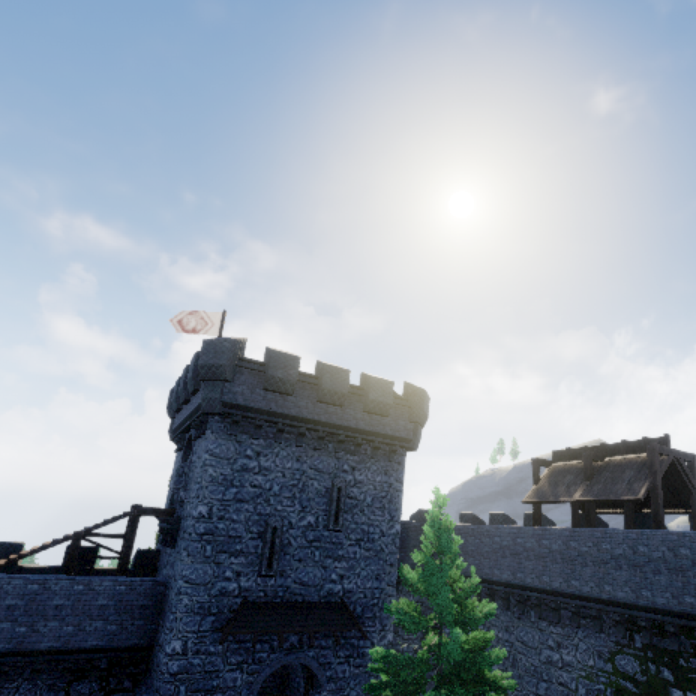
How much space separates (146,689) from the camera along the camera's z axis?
1847 centimetres

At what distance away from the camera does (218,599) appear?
744 inches

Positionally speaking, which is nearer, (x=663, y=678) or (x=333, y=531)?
(x=663, y=678)

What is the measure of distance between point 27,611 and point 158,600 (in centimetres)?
451

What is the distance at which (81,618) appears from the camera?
19471mm

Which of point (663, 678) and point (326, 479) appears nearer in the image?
point (663, 678)

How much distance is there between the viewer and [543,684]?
18.1 metres

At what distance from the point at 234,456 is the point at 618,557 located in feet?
52.1

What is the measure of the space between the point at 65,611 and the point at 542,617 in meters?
19.5

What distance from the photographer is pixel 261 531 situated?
2038 cm

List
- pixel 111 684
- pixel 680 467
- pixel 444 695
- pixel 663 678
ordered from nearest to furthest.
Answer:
pixel 444 695, pixel 663 678, pixel 680 467, pixel 111 684

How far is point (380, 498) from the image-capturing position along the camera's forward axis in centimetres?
2320

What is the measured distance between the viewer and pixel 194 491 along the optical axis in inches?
812

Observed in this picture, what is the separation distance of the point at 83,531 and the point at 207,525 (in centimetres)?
584

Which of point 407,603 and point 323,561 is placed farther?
point 323,561

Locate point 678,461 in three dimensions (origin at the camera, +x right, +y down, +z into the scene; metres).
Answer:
(13.46, 4.74, 17.84)

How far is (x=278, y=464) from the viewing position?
849 inches

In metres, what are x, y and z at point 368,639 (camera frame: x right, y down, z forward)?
(0.95, 13.53, 20.84)

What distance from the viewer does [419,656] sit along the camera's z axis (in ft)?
44.6

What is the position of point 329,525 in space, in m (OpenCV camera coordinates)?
(-0.81, 8.37, 21.59)

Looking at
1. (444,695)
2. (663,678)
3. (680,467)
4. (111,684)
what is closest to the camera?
(444,695)

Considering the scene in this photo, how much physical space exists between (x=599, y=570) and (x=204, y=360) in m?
18.1

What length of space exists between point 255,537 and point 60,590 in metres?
7.61
